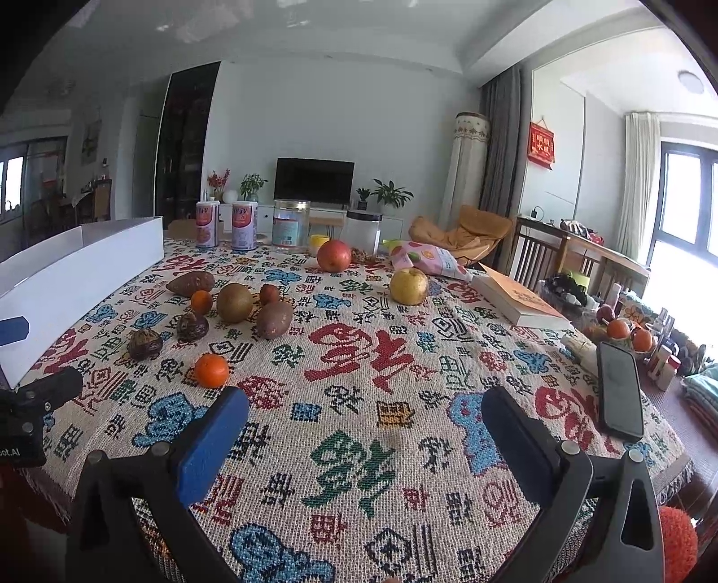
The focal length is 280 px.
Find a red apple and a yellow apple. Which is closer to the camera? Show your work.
Red apple: pixel (333, 255), depth ≈ 52.2 cm
Yellow apple: pixel (408, 285), depth ≈ 43.1 cm
Depths: 43.1 < 52.2
Closer to the camera: yellow apple
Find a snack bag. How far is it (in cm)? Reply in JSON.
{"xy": [430, 260], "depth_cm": 60.3}
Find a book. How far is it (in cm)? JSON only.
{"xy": [520, 300], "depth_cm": 44.7}
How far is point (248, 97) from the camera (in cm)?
234.6
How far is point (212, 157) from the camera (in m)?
2.546
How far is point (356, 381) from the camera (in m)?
0.261
